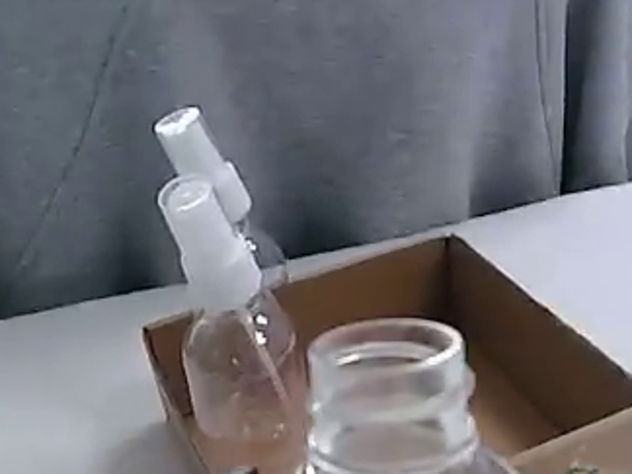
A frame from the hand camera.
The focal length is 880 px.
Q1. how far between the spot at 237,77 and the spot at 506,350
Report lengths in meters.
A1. 0.231

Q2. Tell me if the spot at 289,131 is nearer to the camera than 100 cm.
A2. Yes

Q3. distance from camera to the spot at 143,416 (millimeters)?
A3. 469

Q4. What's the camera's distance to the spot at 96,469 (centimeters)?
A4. 43.5

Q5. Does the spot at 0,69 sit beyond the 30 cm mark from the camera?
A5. Yes

